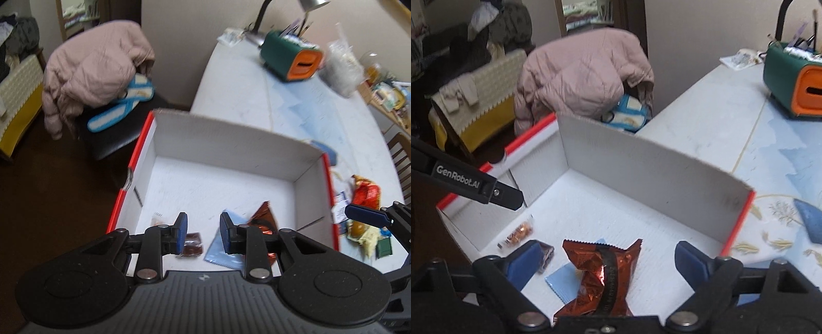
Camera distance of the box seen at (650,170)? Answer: roughly 308 mm
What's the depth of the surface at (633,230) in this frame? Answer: roughly 324 mm
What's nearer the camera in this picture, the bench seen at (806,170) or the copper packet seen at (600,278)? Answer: the copper packet
